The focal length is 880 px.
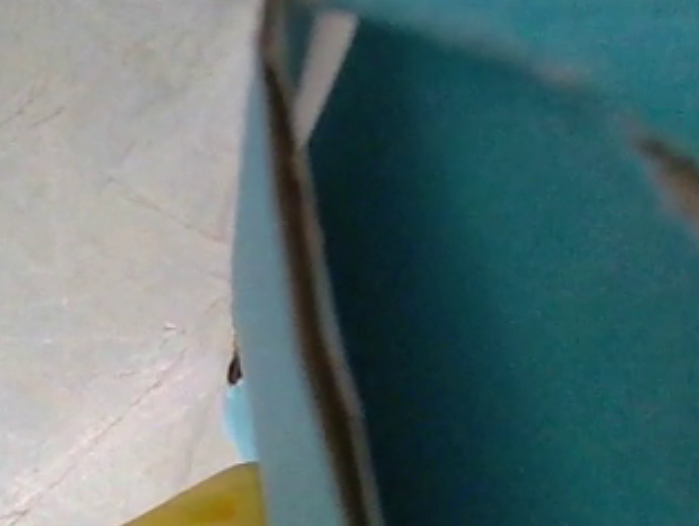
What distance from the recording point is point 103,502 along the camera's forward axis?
0.250 meters

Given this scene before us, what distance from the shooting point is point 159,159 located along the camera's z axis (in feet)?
0.797

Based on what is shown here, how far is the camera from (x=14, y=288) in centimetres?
22.1

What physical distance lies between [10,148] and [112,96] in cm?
3.1

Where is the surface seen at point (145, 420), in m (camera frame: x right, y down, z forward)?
(-0.059, 0.045, 0.255)

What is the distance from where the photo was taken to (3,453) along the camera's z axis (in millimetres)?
227

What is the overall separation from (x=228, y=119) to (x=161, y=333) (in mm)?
66

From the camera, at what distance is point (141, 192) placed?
241mm

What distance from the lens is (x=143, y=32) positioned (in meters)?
0.232

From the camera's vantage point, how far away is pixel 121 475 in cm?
25.3

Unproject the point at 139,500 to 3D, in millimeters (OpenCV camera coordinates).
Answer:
(-62, 69, 259)

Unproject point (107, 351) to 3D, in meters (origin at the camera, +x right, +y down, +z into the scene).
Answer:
(-0.067, 0.024, 0.243)

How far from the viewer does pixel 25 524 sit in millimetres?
235

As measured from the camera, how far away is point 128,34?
0.229 m
